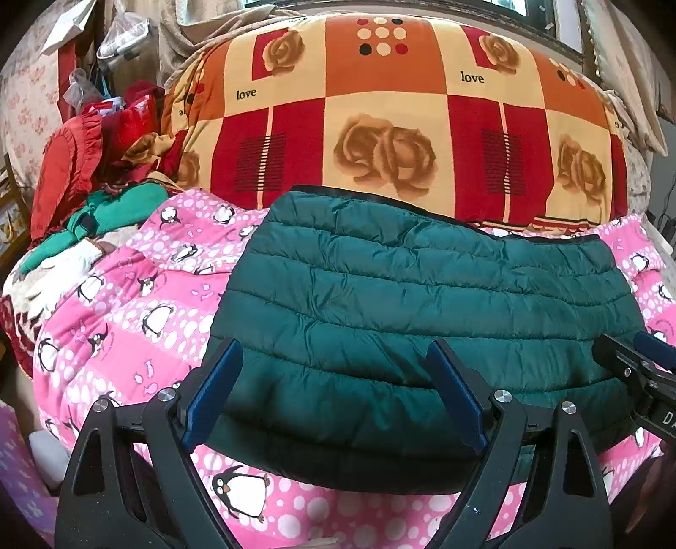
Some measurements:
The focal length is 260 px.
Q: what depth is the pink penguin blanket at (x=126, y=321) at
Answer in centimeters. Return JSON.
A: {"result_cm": 27.1}
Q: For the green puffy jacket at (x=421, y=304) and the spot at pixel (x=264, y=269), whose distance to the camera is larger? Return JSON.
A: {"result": "spot at pixel (x=264, y=269)"}
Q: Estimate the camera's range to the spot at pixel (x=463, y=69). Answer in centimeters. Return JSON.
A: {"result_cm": 37.7}
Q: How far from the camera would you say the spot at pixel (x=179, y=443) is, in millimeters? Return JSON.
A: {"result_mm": 52}
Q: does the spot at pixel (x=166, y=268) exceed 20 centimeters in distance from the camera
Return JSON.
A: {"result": true}
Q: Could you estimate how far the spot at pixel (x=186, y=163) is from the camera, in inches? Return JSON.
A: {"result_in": 21.0}
